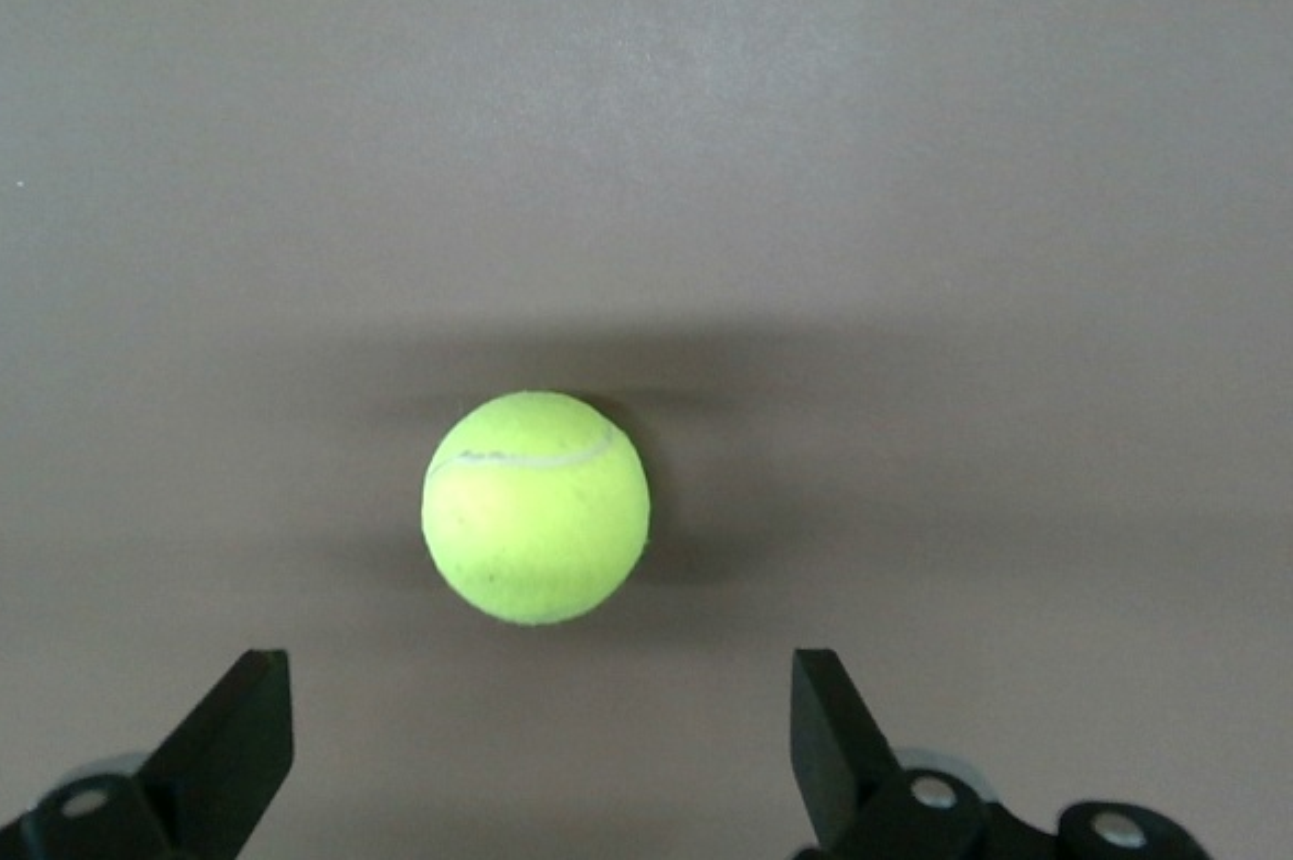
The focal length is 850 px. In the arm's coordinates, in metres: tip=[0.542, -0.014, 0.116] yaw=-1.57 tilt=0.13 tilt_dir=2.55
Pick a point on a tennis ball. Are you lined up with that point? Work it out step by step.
Tennis ball: pixel (538, 503)
Spot straight below the gripper: (580, 509)
Error right in the picture: about -0.012 m
Error up in the picture: about 0.002 m
Picture right, in the arm's axes = (cos(yaw), sin(yaw)) = (cos(-1.57), sin(-1.57)) = (0.001, -1.000)
Picture up, in the arm's axes = (-sin(yaw), cos(yaw)) = (1.000, 0.001)
Move = error right * picture right + error up * picture up = -0.012 * (0.001, -1.000) + 0.002 * (1.000, 0.001) = (0.002, 0.012) m
Target = tip + move = (0.542, -0.014) + (0.002, 0.012) = (0.544, -0.002) m
Length of the move = sqrt(0.002^2 + 0.012^2) = 0.012 m
Lined up (within 0.02 m)? 0.012 < 0.02, so yes
